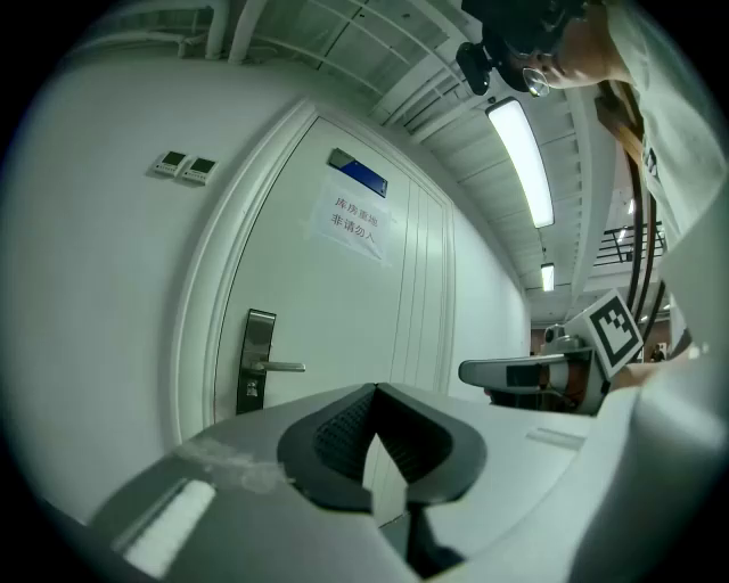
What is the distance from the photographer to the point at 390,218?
2.358ft

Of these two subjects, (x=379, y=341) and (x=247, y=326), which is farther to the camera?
(x=379, y=341)

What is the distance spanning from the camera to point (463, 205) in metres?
1.225

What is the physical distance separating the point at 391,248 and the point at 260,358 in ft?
1.990

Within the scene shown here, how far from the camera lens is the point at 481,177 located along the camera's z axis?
113.3cm

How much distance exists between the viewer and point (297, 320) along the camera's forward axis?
0.470m

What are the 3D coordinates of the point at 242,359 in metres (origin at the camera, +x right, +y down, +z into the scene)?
(-0.314, 0.167, 0.362)

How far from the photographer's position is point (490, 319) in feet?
4.058

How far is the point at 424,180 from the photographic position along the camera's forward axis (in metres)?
0.908

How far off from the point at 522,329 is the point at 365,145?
3.052 metres

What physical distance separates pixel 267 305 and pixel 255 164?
43.2cm

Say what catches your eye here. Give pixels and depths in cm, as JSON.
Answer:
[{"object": "paper notice", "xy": [353, 227], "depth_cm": 60.9}]

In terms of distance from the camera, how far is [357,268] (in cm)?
59.9

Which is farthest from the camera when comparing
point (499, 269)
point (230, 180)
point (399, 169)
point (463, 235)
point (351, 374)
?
point (499, 269)

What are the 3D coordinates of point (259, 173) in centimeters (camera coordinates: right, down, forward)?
(-32.6, -36.4, 40.8)

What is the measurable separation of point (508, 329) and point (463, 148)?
182.1 cm

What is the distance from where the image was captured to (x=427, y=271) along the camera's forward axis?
822 millimetres

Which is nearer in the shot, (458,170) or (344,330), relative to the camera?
(344,330)
